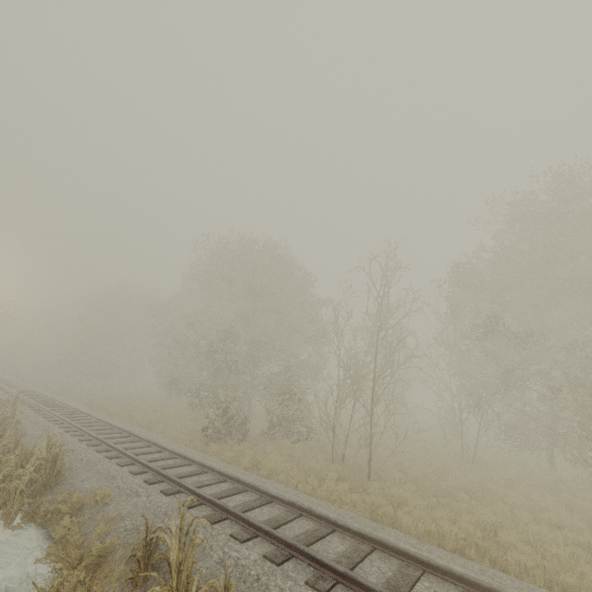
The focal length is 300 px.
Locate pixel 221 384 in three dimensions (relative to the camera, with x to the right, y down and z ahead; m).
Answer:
(-5.62, 6.67, 22.36)

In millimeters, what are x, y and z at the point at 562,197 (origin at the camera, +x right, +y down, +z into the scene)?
(14552, -5372, 16141)

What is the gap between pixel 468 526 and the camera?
26.2ft

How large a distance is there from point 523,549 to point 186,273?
1313 inches

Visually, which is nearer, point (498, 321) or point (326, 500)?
point (326, 500)

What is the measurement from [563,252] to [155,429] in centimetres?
2433

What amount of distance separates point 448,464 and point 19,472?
16.5 meters

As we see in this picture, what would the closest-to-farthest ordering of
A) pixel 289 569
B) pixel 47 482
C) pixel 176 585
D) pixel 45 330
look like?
pixel 176 585 → pixel 289 569 → pixel 47 482 → pixel 45 330

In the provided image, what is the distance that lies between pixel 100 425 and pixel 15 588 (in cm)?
1098

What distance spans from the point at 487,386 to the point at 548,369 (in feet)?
10.4

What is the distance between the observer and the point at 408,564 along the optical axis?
5.73 metres

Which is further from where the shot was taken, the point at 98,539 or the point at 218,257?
the point at 218,257

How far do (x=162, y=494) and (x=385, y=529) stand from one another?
5904mm

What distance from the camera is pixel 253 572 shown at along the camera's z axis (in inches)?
207

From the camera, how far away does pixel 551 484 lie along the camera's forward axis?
13352mm

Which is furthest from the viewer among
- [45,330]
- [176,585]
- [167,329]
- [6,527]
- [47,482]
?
[45,330]

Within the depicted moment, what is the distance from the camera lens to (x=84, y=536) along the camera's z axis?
21.6 ft

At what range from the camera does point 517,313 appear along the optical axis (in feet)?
57.9

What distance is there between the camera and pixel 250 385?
2505cm

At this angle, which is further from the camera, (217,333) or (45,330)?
(45,330)

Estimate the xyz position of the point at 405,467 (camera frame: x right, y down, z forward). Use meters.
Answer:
(5.12, 8.02, 13.84)

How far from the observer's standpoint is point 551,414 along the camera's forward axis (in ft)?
52.7
